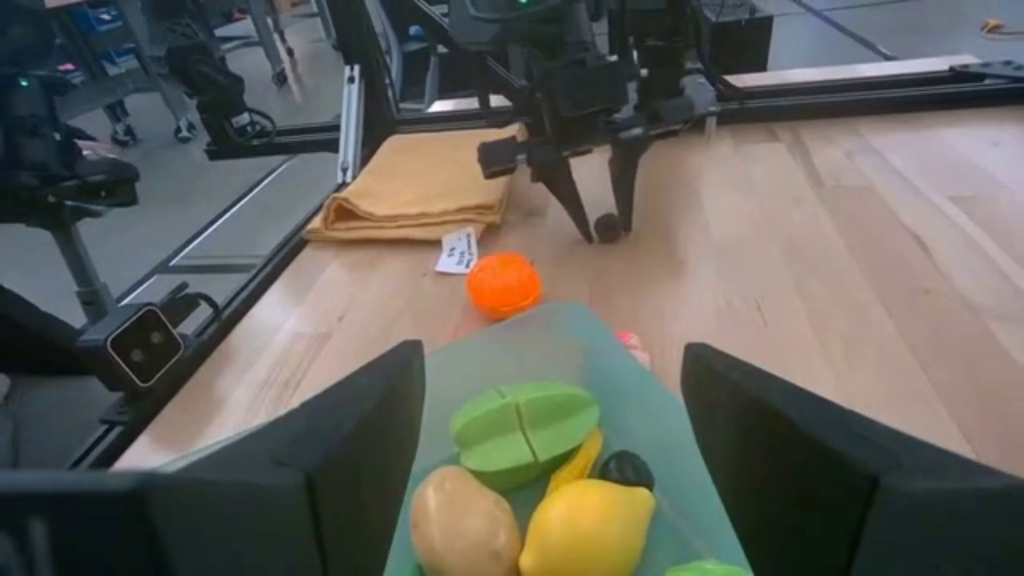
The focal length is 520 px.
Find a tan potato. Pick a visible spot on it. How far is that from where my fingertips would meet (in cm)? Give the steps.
Where the fingertips would meet: pixel (561, 371), depth ≈ 10.9 cm
Tan potato: pixel (468, 543), depth ≈ 20.8 cm
Forward = object depth - fingertip depth = 20.8 - 10.9 = 9.9 cm
Right of the fingertips ≈ -2.8 cm
Down from the fingertips ≈ 8.7 cm
Distance = sqrt(forward^2 + right^2 + down^2) = sqrt(9.9^2 + (-2.8)^2 + 8.7^2) = 13.5 cm
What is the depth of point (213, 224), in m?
2.445
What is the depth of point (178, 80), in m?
0.672
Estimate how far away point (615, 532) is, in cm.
20.1
